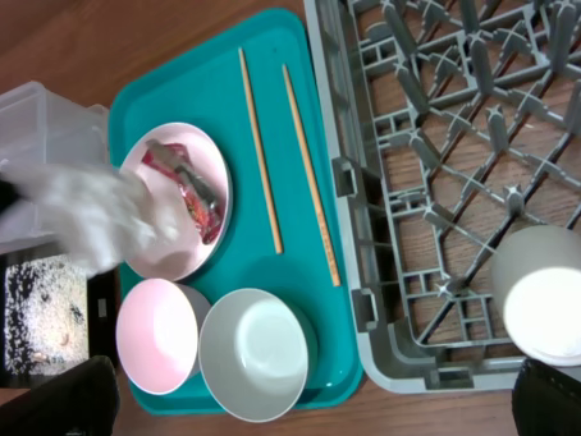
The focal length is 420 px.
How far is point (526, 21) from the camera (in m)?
0.328
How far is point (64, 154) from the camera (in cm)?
49.5
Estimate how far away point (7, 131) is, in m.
0.594
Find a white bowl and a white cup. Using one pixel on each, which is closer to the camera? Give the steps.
White bowl: at (254, 349), depth ≈ 42.7 cm
White cup: at (554, 294), depth ≈ 20.5 cm
Comparison: 20.5 < 42.7
Closer to the camera: white cup
